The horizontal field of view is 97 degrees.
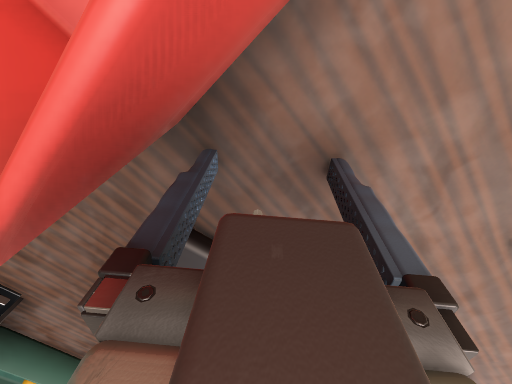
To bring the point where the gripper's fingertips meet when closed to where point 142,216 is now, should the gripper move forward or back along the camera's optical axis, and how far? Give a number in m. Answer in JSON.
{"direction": "forward", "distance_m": 0.038}

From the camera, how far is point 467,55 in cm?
12.6

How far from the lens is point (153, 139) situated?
108 mm

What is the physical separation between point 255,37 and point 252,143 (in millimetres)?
62

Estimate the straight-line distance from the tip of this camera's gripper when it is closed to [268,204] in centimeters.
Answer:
3.8

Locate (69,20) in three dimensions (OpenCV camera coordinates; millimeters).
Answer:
(-102, -94, 125)

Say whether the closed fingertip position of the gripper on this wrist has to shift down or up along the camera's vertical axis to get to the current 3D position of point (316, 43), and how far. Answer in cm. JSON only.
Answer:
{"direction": "up", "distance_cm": 6.3}

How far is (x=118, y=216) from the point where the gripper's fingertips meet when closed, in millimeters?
149

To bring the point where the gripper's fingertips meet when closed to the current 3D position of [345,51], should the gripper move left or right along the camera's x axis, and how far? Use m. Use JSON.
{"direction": "right", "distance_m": 0.038}

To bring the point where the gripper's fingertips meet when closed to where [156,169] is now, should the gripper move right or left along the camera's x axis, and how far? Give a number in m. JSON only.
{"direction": "left", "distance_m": 0.090}

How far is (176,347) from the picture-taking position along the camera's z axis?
0.157ft

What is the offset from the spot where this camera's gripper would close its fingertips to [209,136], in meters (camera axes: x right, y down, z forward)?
(-0.045, -0.019, -0.007)

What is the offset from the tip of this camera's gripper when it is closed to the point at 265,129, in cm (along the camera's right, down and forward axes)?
(-0.6, -2.2, -1.2)

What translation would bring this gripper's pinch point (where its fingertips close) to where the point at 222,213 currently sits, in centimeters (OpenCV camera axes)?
(-4.1, 3.9, 3.0)

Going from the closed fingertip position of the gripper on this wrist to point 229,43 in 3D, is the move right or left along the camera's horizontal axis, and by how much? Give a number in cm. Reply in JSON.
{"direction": "left", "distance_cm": 2.0}

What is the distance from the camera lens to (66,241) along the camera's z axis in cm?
22.9

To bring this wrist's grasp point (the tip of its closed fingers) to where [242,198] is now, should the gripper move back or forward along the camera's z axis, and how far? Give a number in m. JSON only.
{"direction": "forward", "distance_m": 0.020}

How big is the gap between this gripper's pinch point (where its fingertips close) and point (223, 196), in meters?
0.05

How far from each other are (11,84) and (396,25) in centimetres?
17.7

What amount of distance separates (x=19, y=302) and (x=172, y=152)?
1.008 feet
